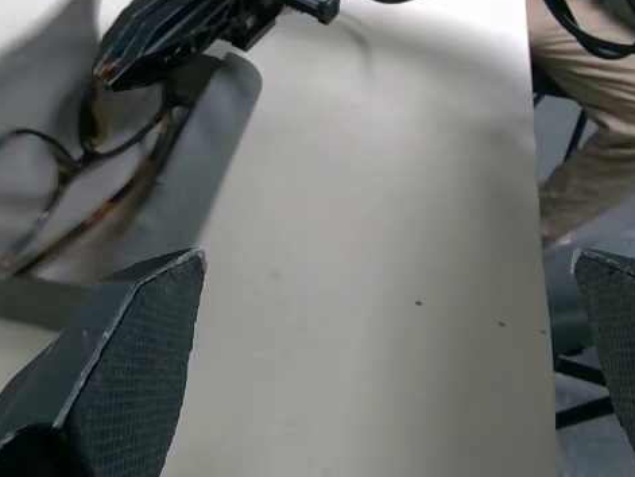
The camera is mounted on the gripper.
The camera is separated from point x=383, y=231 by 24 cm.
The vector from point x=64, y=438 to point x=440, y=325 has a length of 17 cm.
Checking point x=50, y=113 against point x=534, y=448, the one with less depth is point x=534, y=448.
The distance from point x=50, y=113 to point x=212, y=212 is 9 cm.
